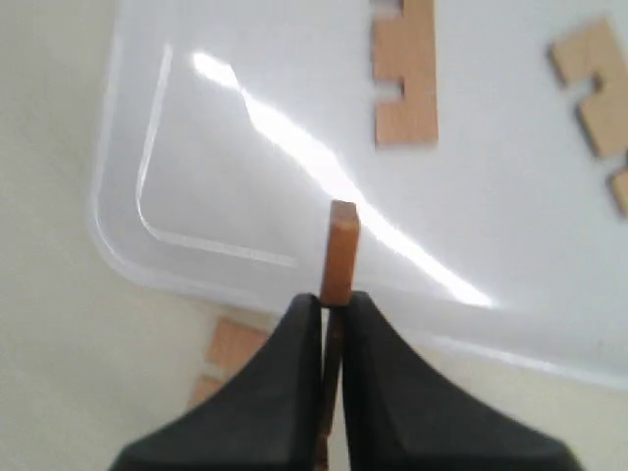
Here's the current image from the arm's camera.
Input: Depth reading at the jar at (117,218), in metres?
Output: Jar not found.
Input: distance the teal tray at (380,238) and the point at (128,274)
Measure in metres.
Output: Not in view.
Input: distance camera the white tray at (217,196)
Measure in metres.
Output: About 0.208 meters.
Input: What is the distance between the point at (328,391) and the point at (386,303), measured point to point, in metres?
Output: About 0.098 meters.
